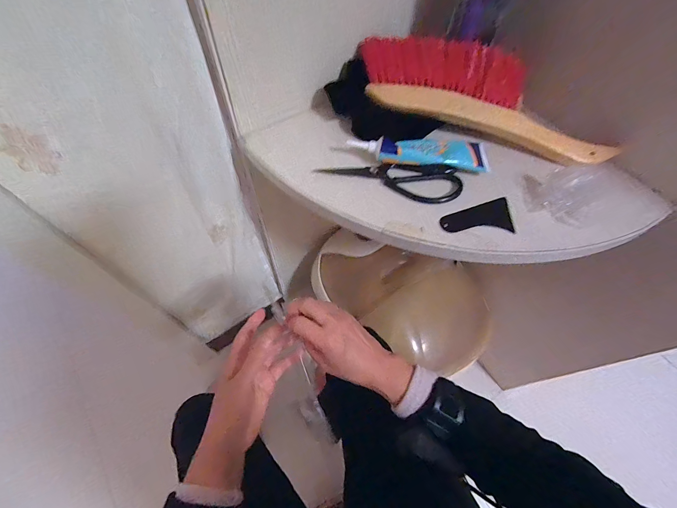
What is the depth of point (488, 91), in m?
0.40
